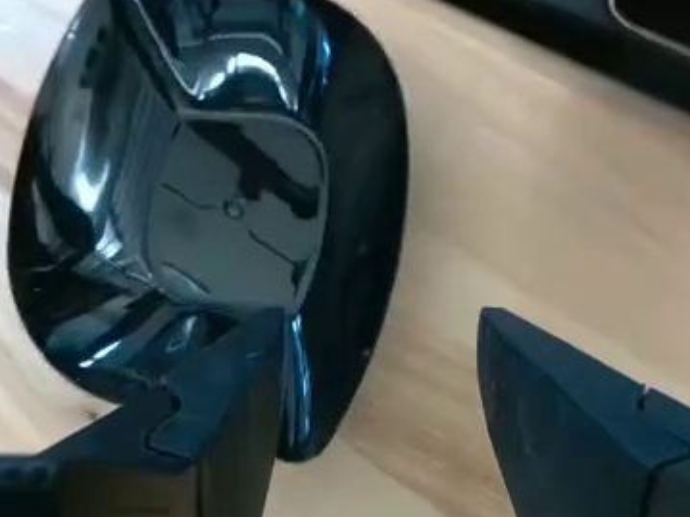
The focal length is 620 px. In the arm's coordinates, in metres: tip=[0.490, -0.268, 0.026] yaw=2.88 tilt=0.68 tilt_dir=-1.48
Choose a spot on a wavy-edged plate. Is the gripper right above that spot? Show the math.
Wavy-edged plate: pixel (197, 202)
Spot straight below the gripper: (402, 342)
Offset right in the image ≈ -0.045 m
Offset up in the image ≈ 0.032 m
Image right, in the arm's axes = (cos(yaw), sin(yaw)) = (cos(2.88), sin(2.88)) = (-0.966, 0.259)
Image up, in the arm's axes = (-sin(yaw), cos(yaw)) = (-0.259, -0.966)
Move = offset right * image right + offset up * image up = -0.045 * (-0.966, 0.259) + 0.032 * (-0.259, -0.966) = (0.035, -0.043) m
Target = tip + move = (0.490, -0.268) + (0.035, -0.043) = (0.525, -0.311) m
Distance to move = sqrt(0.035^2 + (-0.043)^2) = 0.055 m
Lined up (within 0.02 m)? 0.055 >= 0.02, so no
